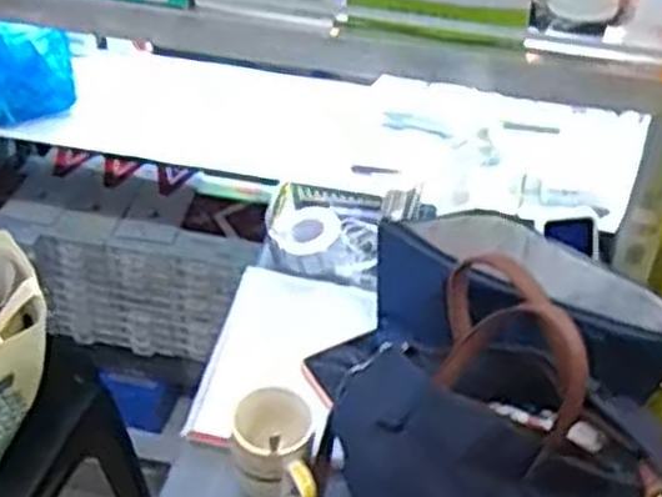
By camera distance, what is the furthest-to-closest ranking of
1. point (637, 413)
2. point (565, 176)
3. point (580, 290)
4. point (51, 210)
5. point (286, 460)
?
point (51, 210)
point (565, 176)
point (580, 290)
point (286, 460)
point (637, 413)

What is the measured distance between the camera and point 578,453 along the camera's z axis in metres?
0.819

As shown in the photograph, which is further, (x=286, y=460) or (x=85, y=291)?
(x=85, y=291)

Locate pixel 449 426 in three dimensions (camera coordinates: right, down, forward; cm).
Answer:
(10.1, 15.0, 83.5)

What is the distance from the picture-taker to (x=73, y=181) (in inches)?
61.89

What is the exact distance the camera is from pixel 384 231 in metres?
1.001

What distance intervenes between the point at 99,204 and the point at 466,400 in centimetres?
90.8

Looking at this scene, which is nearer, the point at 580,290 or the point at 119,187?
the point at 580,290

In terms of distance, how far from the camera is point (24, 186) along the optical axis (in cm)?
156.6

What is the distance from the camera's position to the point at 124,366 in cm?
170.1

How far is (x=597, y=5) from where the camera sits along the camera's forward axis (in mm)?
1045

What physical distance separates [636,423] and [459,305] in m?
0.192

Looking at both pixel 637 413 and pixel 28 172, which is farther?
pixel 28 172

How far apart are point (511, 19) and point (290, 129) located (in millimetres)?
435

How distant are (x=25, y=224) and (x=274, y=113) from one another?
1.404 feet

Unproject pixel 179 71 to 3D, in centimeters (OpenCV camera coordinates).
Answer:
(-22.3, -26.0, 140.3)

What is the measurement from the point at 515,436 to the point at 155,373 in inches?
40.58

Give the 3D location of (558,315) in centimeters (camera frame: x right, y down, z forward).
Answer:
(18.8, 5.5, 79.4)

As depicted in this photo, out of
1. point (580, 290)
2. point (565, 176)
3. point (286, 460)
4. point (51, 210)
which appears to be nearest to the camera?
point (286, 460)

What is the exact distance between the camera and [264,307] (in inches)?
45.18

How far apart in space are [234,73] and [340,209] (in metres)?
0.310

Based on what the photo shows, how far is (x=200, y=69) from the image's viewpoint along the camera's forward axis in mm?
1403

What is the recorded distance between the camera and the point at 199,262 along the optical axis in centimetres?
149.7
